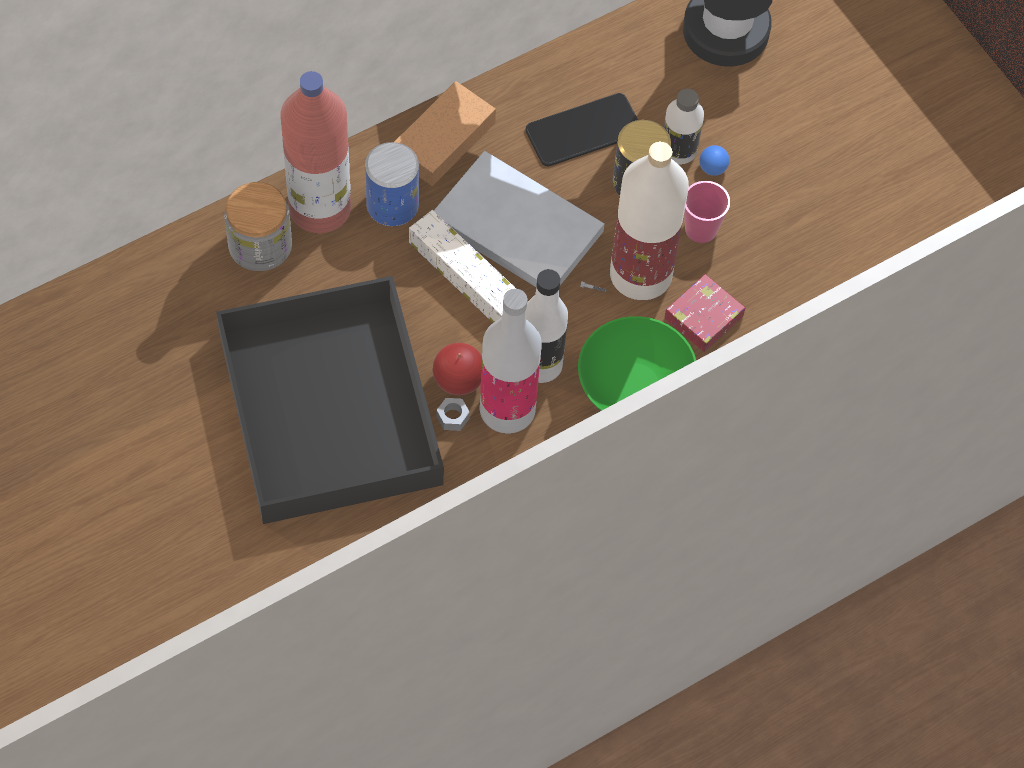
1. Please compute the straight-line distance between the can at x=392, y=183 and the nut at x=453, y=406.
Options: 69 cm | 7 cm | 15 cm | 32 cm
32 cm
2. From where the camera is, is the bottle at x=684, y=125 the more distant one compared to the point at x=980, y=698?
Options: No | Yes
No
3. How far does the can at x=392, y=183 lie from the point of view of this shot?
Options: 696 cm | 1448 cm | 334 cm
334 cm
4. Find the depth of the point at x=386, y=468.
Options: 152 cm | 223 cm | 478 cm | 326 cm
326 cm
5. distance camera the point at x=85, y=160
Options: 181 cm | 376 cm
376 cm
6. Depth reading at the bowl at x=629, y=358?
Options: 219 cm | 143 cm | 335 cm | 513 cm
335 cm
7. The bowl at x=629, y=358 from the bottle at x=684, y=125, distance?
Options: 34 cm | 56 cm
34 cm
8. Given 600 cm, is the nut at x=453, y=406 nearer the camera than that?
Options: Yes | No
Yes
